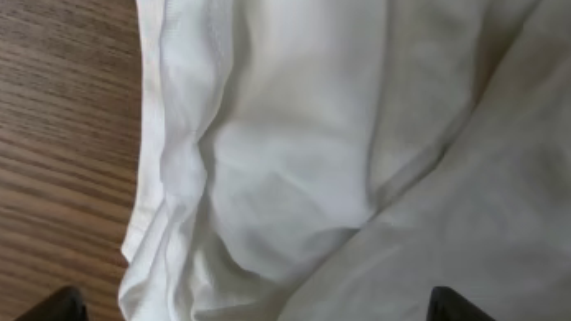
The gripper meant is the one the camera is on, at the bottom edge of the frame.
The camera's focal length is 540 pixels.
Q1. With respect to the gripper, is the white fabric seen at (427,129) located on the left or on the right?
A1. Right

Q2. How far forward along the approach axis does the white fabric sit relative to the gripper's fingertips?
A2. 2.6 in

